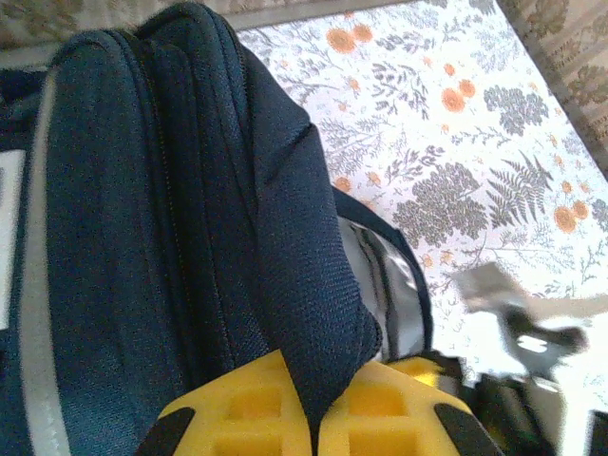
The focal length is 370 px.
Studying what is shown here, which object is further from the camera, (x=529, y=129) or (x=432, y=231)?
(x=529, y=129)

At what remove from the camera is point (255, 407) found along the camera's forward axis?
0.239ft

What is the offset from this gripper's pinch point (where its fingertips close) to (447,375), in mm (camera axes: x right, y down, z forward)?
(77, 48, 111)

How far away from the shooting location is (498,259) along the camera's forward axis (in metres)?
0.476

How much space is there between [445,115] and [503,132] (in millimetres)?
104

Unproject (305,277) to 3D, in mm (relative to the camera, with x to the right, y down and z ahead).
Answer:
(0, 10, 74)

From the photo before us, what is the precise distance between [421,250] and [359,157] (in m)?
0.135

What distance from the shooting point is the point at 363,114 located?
1.549 ft

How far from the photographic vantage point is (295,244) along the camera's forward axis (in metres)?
0.078

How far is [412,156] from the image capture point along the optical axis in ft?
1.571

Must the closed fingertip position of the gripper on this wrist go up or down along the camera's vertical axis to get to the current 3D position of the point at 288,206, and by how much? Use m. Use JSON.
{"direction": "up", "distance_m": 0.039}

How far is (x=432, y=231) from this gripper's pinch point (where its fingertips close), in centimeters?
39.4

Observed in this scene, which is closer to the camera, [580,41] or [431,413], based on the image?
[431,413]

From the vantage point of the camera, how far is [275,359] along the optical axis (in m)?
0.081

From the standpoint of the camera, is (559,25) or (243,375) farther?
(559,25)

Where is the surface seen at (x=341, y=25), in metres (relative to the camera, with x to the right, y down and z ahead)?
(0.047, -0.278, 0.503)

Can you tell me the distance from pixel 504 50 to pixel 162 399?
2.309 feet

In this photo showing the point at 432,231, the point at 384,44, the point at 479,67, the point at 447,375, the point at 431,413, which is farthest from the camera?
the point at 479,67

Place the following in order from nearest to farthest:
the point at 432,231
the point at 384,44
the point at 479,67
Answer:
the point at 432,231 → the point at 384,44 → the point at 479,67

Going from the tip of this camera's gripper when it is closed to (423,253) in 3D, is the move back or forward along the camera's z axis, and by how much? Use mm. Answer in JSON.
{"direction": "forward", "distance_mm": 349}

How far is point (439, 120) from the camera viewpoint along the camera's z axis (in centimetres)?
51.1

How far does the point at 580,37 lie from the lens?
601mm

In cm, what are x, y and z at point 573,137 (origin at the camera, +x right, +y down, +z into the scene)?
(43.1, -14.8, 59.4)

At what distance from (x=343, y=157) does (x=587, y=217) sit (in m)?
0.400

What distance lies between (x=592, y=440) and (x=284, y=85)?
41.9 centimetres

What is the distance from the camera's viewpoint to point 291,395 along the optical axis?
6.8 cm

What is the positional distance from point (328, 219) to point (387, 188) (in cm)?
38.5
